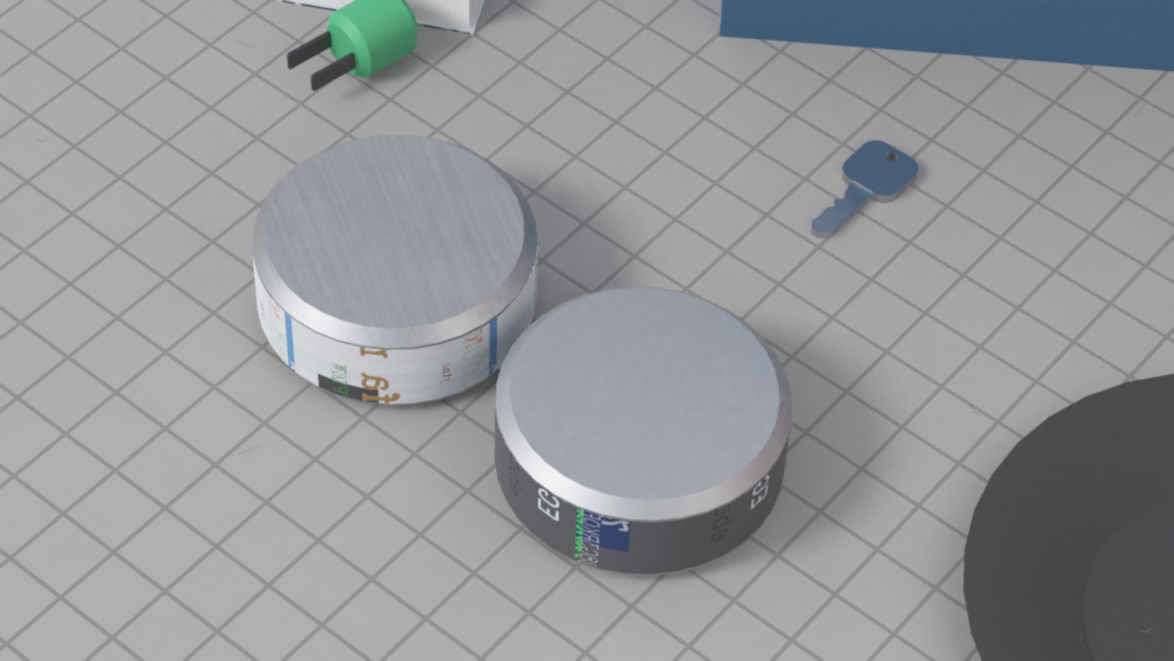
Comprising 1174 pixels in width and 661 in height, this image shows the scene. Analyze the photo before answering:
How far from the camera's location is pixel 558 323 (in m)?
0.82

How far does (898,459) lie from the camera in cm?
83.3

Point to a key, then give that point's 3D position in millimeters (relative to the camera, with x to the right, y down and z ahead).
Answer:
(867,184), at (90, -47, 899)

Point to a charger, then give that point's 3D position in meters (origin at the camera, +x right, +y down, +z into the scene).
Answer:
(361, 39), at (-0.073, -0.094, 0.910)

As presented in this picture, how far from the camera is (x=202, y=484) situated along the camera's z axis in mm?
819

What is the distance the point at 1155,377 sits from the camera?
0.83 m

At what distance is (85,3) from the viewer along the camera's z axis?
37.20 inches

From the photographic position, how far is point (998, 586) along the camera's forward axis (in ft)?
2.58

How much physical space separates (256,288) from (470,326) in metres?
0.07

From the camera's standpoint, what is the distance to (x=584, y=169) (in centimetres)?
90.4

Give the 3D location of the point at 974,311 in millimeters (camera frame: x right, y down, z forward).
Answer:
(120, -6, 871)

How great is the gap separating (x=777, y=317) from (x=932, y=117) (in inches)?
4.06

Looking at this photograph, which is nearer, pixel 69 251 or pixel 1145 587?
pixel 1145 587

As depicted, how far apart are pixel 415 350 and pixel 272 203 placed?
0.07 metres

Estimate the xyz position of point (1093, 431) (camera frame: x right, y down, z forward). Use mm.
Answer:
(148, 30, 824)

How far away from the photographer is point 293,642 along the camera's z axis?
0.79 metres

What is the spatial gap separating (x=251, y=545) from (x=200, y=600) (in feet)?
0.07

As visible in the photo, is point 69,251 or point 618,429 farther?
point 69,251
